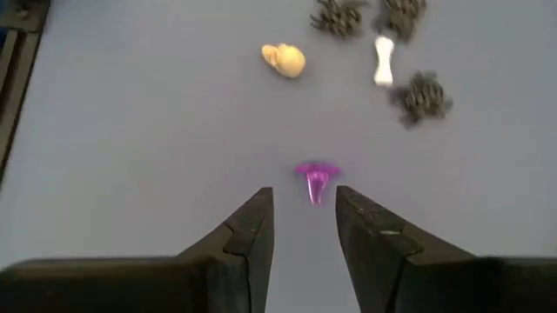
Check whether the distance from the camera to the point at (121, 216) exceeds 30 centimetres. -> No.
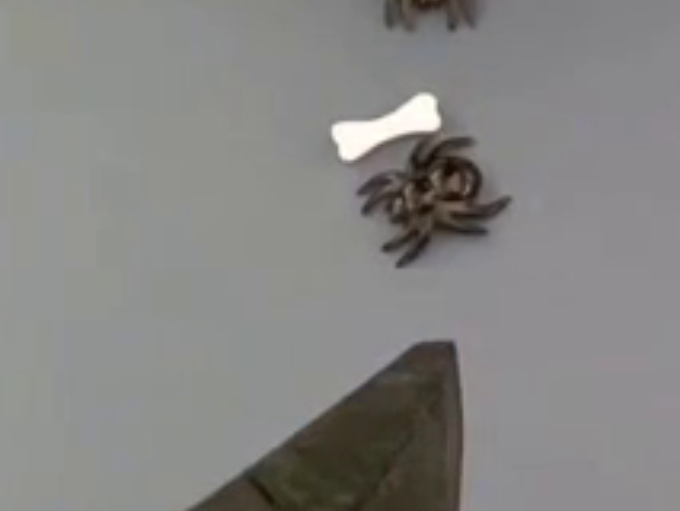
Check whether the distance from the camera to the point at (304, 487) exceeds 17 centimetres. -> No.
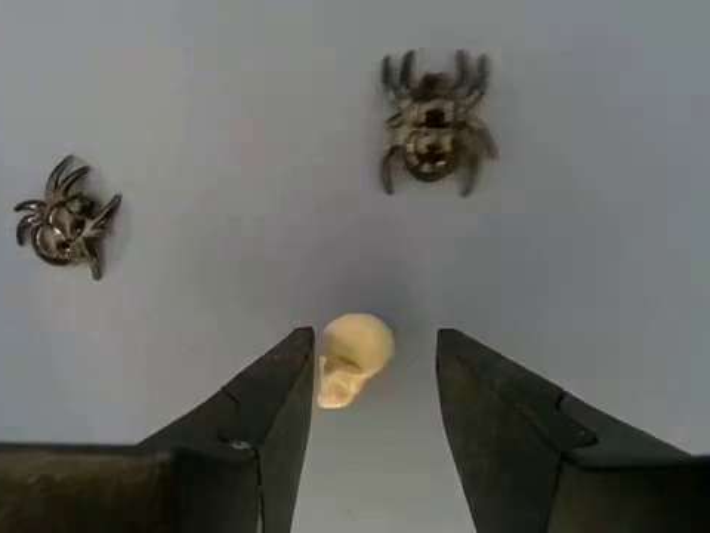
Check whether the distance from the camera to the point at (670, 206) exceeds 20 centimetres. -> No.
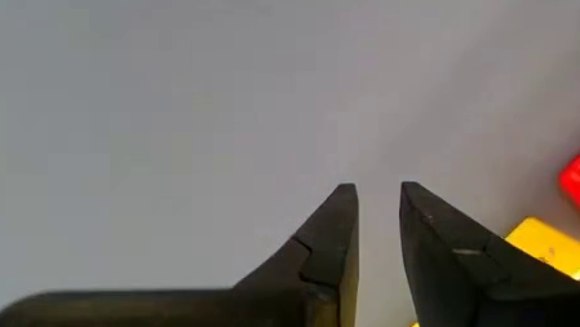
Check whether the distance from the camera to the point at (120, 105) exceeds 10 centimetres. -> Yes.
